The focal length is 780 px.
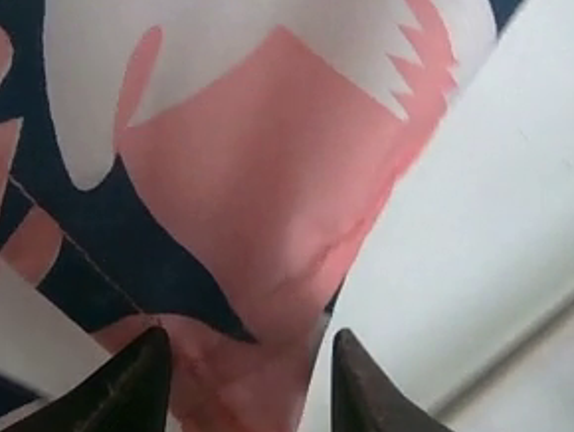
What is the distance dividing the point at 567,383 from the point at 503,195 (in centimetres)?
26.3

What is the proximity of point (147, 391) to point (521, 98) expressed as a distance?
0.222 meters

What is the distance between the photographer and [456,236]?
32.4 centimetres

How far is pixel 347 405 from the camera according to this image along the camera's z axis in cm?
11.2

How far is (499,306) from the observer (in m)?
0.398

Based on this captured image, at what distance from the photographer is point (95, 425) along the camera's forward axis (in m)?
0.094

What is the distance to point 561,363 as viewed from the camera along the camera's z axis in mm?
500

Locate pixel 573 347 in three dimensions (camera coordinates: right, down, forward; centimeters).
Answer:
(18.4, 8.5, 49.8)

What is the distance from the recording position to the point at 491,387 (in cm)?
43.5

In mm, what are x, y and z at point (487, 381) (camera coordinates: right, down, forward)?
(113, 93, 433)

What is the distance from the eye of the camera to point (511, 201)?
0.341m

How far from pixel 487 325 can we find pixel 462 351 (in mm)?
20

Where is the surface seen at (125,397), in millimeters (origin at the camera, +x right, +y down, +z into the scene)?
(-22, 25, 107)

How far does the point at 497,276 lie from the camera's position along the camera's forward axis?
14.79 inches

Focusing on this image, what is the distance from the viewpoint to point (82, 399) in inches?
4.10

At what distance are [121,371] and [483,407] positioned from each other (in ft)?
1.181
